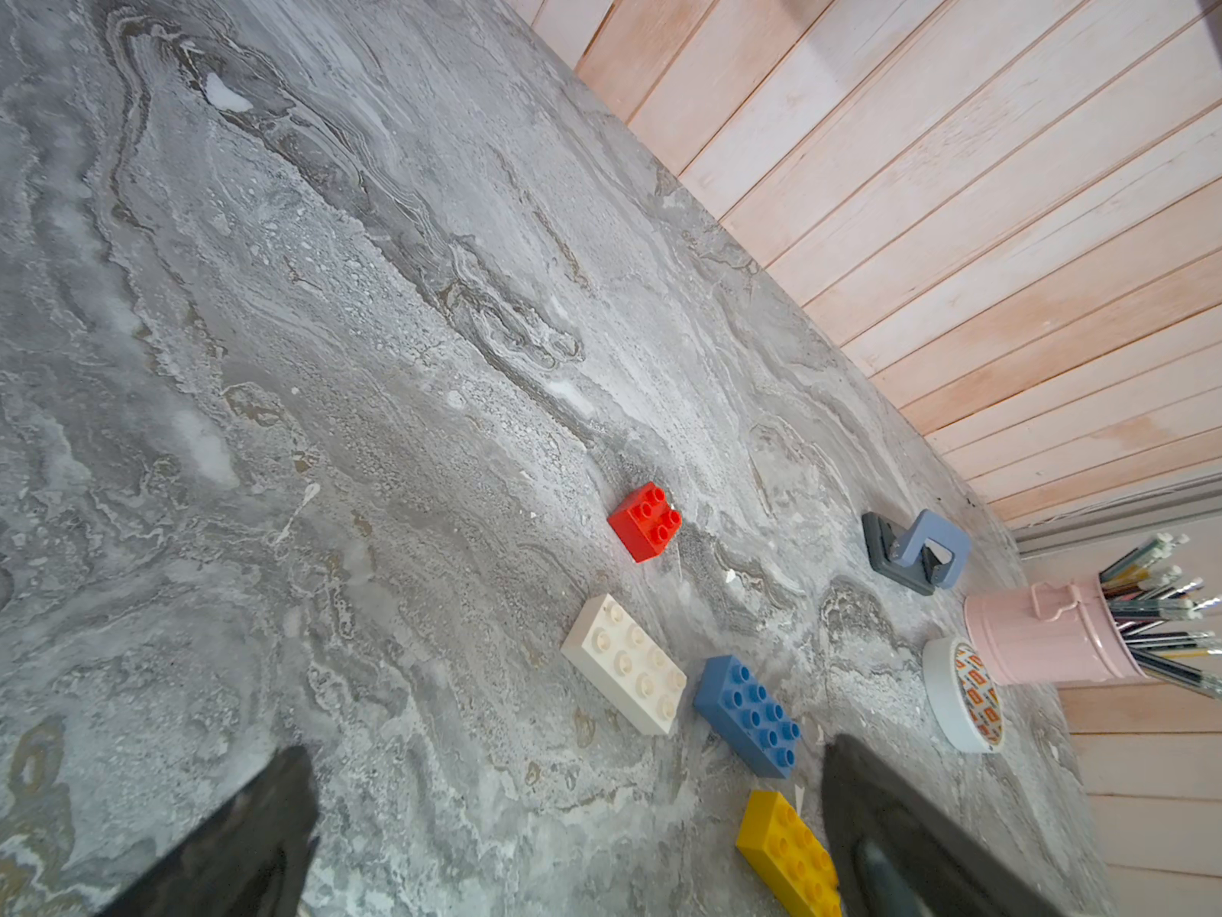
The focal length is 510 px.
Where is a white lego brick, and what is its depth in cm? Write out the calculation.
Location: (610, 651)
Edges: (578, 615), (676, 714)
Span in the image = √((676 - 578)² + (714 - 615)²) = 139 px
Physical span ≈ 6.7 cm
Distance from the camera = focal length · physical span / span in the image = 510 · 6.7 / 139 = 24.6 cm
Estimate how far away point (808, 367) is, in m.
0.544
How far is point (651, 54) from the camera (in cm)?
46.2
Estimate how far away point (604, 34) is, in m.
0.458
